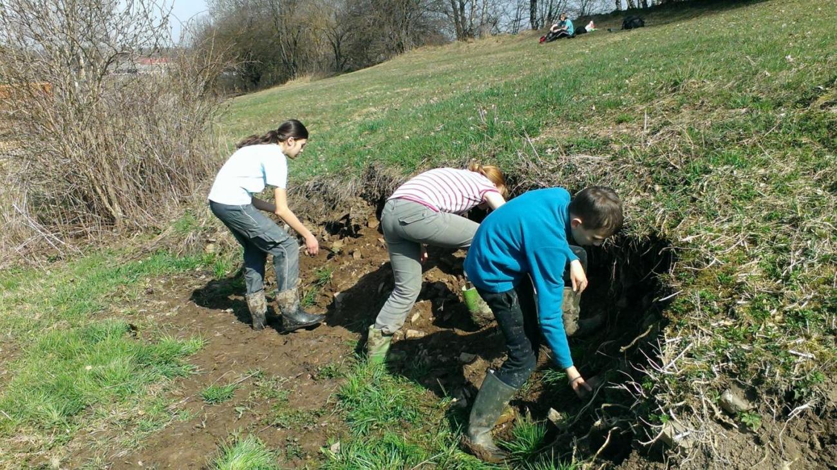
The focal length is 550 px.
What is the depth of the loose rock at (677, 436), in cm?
244.5
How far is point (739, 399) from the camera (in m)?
2.510
